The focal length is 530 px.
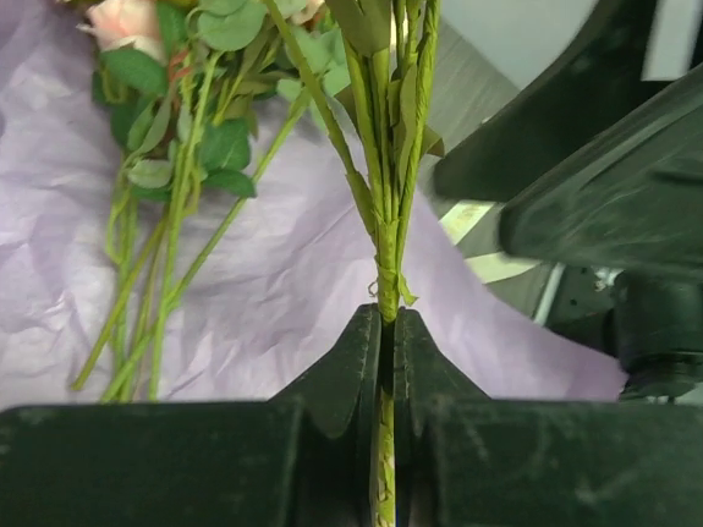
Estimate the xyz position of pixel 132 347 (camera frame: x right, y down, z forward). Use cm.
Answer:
(-12.6, 4.9, 31.6)

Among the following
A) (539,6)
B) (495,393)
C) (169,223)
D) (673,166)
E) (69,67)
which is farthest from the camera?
(539,6)

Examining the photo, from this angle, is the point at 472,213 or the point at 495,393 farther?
the point at 472,213

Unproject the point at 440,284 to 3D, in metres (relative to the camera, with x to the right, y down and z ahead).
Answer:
(0.074, 0.017, 0.431)

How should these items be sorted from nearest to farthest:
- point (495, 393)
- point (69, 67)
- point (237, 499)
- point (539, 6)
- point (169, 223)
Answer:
point (237, 499), point (169, 223), point (69, 67), point (495, 393), point (539, 6)

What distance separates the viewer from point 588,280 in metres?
0.493

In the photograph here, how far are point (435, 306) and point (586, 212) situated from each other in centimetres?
31.2

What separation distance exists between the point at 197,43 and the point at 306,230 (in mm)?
143

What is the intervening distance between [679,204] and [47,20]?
39.4 centimetres

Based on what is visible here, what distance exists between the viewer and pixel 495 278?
45.9 centimetres

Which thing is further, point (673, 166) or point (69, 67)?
point (69, 67)

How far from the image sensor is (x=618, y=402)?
3.3cm

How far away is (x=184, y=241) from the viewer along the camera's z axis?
14.01 inches

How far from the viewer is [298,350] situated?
353 millimetres

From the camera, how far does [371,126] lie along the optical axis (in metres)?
0.122

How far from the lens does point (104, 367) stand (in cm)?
31.0

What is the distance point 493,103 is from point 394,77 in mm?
470

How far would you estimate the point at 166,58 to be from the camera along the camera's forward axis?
0.339 metres

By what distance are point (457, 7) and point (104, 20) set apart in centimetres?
38.3

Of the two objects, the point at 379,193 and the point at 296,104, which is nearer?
the point at 379,193

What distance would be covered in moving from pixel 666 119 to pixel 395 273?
7.0 cm

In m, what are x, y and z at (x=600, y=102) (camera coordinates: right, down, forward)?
(0.089, -0.058, 0.181)

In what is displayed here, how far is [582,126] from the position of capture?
18.3 cm
